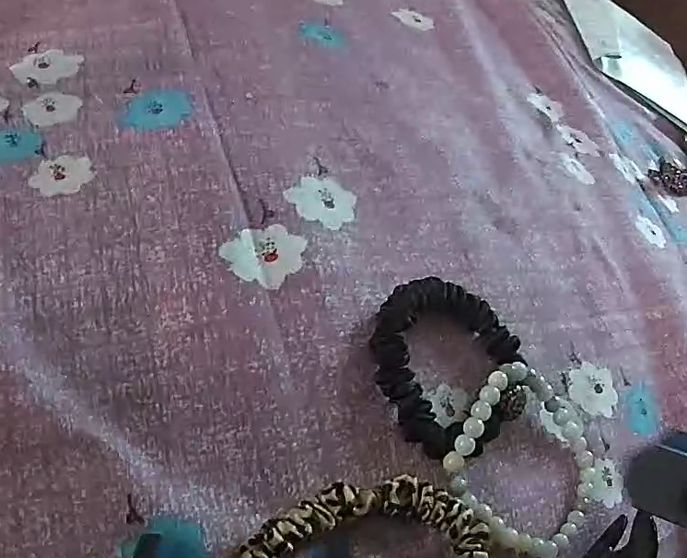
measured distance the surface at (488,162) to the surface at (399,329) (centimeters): 11.6
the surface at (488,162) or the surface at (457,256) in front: surface at (457,256)
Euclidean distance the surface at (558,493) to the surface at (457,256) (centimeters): 8.9
